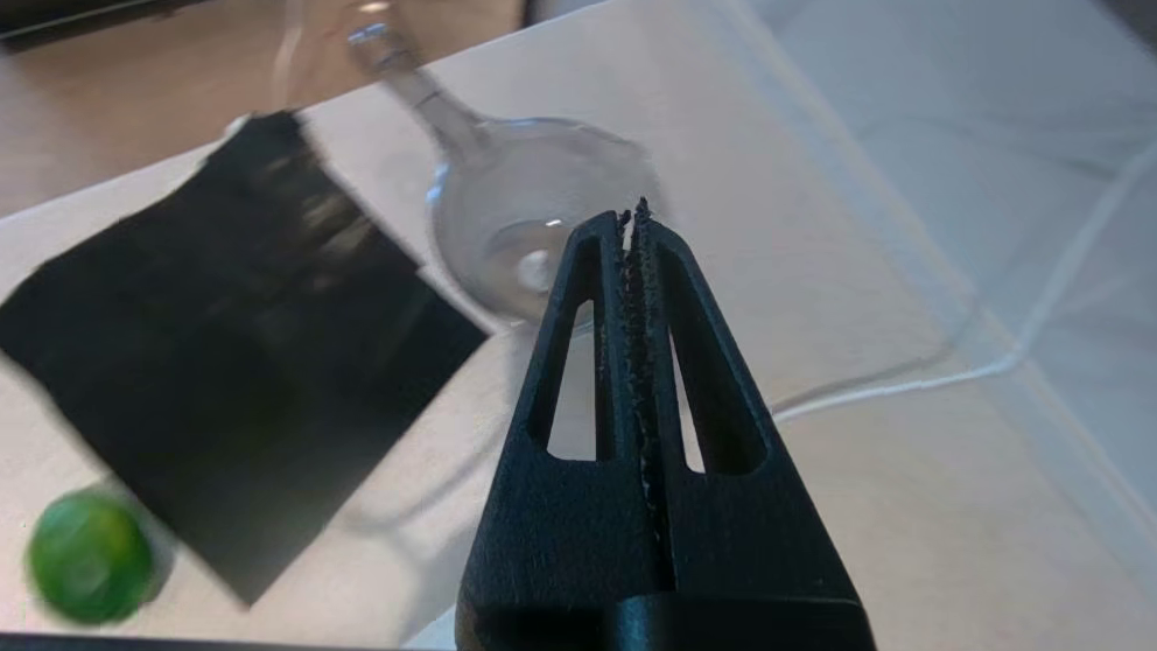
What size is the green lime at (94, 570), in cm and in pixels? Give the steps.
Physical size ≈ 7.8 cm
Edge pixels: (60, 497), (117, 618)
Apparent size = √((117 − 60)² + (618 − 497)²) = 134 px
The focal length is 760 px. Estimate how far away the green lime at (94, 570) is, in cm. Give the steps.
Distance from the camera = focal length × physical size / apparent size = 760 × 7.8 / 134 = 44.2 cm
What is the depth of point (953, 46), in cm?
53.7
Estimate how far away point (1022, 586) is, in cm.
56.2
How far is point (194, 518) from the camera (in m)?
0.495
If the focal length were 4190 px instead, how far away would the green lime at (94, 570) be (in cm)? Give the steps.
Distance from the camera = focal length × physical size / apparent size = 4190 × 7.8 / 134 = 243.9 cm
